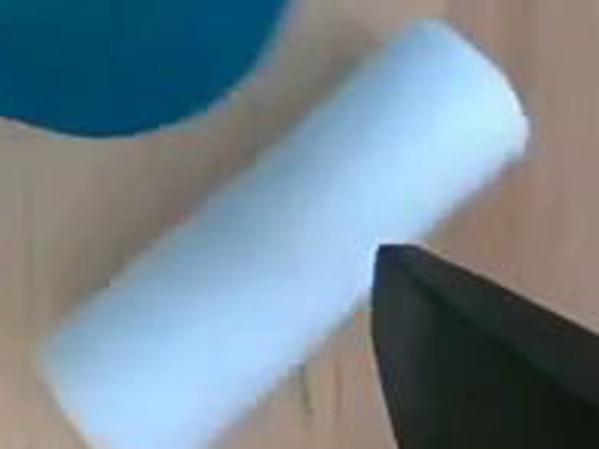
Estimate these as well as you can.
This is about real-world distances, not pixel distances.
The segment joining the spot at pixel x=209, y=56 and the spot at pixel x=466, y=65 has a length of 3.9 centimetres.
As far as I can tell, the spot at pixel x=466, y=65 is 14.6 centimetres from the camera.
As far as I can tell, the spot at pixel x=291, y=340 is 14.9 centimetres from the camera.
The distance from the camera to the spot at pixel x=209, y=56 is 15.8 centimetres.
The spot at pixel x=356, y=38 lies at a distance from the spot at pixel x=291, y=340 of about 5.0 centimetres.
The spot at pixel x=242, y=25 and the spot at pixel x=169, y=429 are 6.3 centimetres apart.
